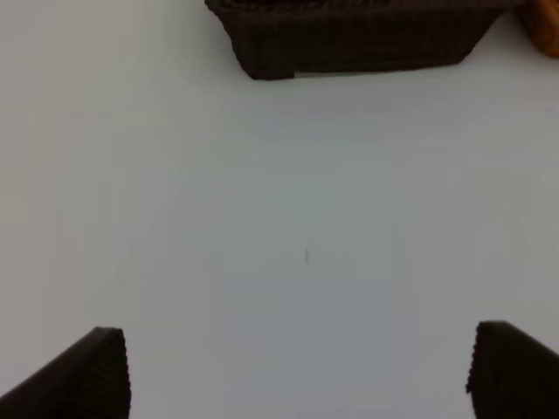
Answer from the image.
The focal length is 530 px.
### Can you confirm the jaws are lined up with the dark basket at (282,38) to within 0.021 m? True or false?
false

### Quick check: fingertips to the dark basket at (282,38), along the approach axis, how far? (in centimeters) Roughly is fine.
41 cm

